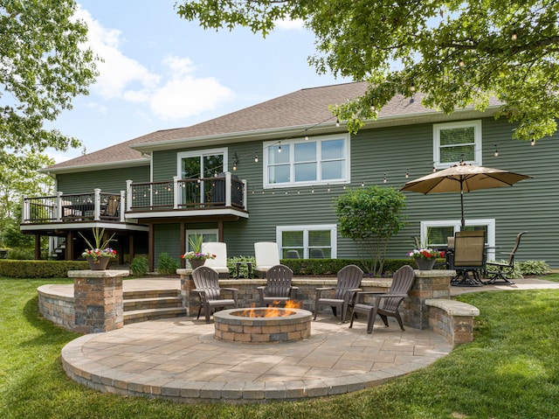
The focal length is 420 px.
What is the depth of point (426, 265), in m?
7.133
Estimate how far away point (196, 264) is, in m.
9.047
